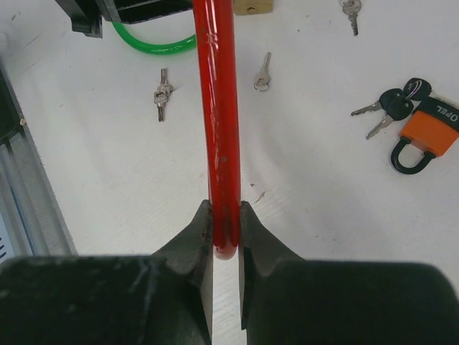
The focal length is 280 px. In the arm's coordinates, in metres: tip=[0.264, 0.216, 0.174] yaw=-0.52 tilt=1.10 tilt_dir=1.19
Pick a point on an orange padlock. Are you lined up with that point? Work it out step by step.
Orange padlock: pixel (429, 129)
Going straight down, the gripper lands at: (266, 219)
Gap right in the image ≈ 0.156 m
Gap up in the image ≈ 0.080 m
Image right, in the arm's axes = (cos(yaw), sin(yaw)) = (cos(-0.52), sin(-0.52)) = (0.868, -0.497)
Image up, in the arm's axes = (-sin(yaw), cos(yaw)) = (0.497, 0.868)
Move = gap right × image right + gap up × image up = 0.156 × (0.868, -0.497) + 0.080 × (0.497, 0.868) = (0.175, -0.008) m
New position = tip + move = (0.264, 0.216) + (0.175, -0.008) = (0.439, 0.208) m
Distance to move = √(0.175² + (-0.008)²) = 0.175 m
Lined up (within 0.02 m)? 0.175 ≥ 0.02, so no
